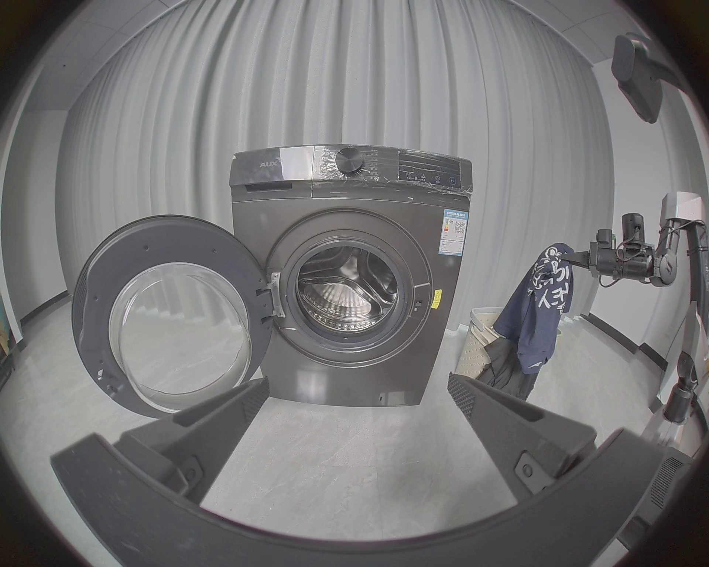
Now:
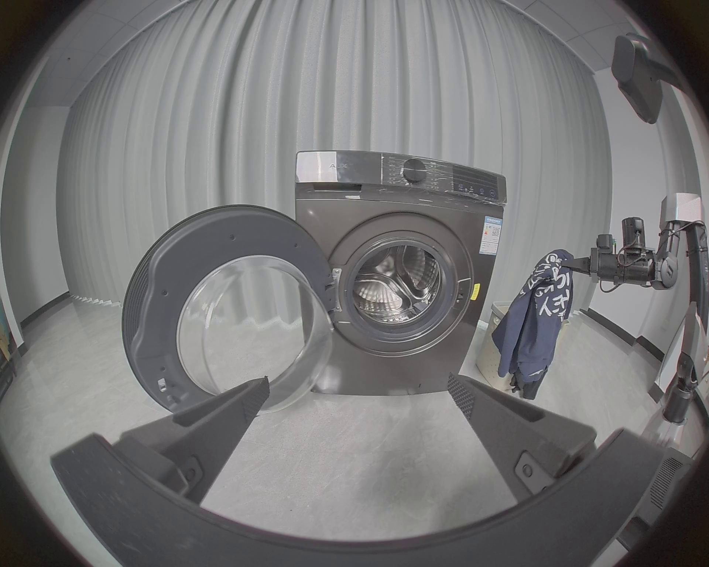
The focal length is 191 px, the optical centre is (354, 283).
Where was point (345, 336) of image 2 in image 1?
[294, 344]
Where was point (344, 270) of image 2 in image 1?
[282, 273]
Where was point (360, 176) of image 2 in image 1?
[291, 172]
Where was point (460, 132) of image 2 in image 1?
[439, 123]
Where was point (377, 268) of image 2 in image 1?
[341, 270]
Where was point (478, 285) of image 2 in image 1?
[439, 291]
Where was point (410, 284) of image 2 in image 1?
[378, 288]
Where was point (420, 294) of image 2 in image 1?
[390, 298]
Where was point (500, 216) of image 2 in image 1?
[465, 209]
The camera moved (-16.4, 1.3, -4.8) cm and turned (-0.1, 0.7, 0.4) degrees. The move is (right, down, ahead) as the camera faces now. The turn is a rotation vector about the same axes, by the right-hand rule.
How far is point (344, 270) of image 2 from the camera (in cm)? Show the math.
Match in image 1: (282, 273)
Lens distortion: small
Without the rotation = (282, 273) rotated by (0.1, -0.7, -0.4) degrees = (279, 273)
Parallax in x = 279 − 344 = -65 px
Pixels from centre = 279 − 354 = -75 px
Depth = (focal length × move right − pixels from centre × move ahead) ÷ parallax = (191 × (-16.4) − (-75) × (-4.8)) ÷ (-65) = (-3132.4 − 360) ÷ (-65) = -3492.4 ÷ (-65) = 53.7 cm
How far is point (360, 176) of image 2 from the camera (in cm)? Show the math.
Match in image 1: (291, 172)
Lens distortion: too large to triangulate
Depth by eye ≈ 42.8 cm
